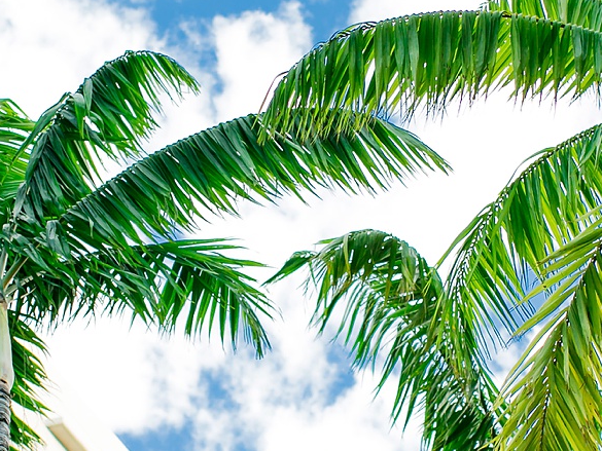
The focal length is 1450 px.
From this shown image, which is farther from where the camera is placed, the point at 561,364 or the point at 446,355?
the point at 446,355

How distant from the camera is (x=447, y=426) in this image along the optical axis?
12491 mm

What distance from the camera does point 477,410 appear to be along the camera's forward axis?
40.8 ft

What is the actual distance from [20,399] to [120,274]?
1.39 meters

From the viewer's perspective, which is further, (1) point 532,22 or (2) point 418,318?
(2) point 418,318

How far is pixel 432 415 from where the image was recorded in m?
12.6

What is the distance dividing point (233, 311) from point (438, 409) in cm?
242

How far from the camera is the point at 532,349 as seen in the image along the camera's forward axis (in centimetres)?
821

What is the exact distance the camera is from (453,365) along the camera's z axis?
1267cm

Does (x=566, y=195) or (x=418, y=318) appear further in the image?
(x=418, y=318)

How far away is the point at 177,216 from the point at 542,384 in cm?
381

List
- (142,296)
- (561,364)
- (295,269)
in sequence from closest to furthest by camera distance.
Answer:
1. (561,364)
2. (142,296)
3. (295,269)

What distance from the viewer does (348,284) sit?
12962 mm

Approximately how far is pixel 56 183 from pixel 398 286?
3.58 meters

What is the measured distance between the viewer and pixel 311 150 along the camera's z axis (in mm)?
10917

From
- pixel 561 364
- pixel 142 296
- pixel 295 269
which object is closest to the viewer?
pixel 561 364

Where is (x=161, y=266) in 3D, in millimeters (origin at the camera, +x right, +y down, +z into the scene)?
(-1062, 313, 10998)

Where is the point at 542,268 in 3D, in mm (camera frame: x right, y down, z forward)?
(1423, 254, 8489)

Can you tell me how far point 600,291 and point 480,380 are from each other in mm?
4486

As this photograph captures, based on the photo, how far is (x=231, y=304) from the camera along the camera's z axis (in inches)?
442

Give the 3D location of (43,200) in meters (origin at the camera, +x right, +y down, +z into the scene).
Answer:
(-1.92, -0.18, 10.80)

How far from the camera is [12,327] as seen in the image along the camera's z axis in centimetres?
1078

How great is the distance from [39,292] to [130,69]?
2.07m
